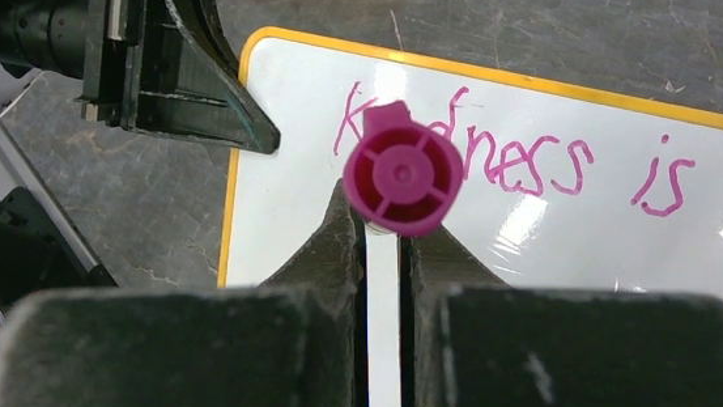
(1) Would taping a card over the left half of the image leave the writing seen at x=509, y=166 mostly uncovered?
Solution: Yes.
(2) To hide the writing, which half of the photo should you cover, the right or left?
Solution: Right.
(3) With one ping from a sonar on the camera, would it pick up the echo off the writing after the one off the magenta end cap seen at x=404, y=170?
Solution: Yes.
